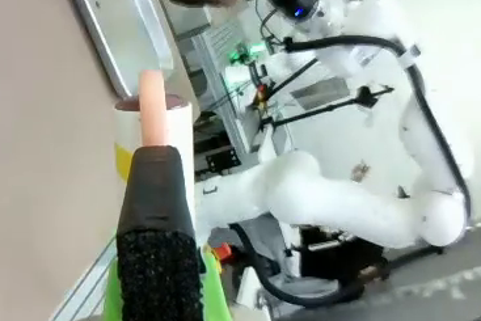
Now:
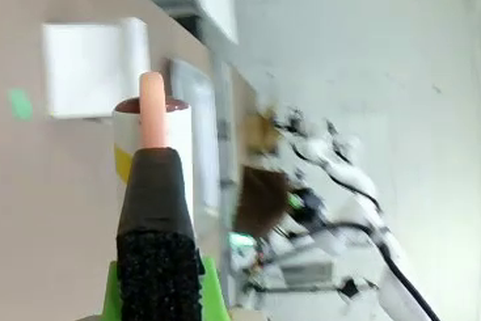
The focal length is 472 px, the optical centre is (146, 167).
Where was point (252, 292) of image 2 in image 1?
[268, 129]
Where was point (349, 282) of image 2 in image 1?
[364, 90]
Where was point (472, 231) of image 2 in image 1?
[480, 14]
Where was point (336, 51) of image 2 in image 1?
out of view
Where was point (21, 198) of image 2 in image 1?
out of view
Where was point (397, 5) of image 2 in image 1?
out of view
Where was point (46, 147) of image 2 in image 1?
out of view
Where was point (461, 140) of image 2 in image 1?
out of view
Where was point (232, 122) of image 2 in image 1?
out of view
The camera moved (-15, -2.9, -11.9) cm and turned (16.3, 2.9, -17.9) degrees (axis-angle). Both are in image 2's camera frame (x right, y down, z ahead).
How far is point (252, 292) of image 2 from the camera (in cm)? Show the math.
Match in image 1: (268, 129)
Lens distortion: too large to triangulate
Depth ≈ 268.8 cm
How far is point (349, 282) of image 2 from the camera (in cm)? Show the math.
Match in image 1: (364, 90)
Lens distortion: too large to triangulate
Depth ≈ 264.1 cm
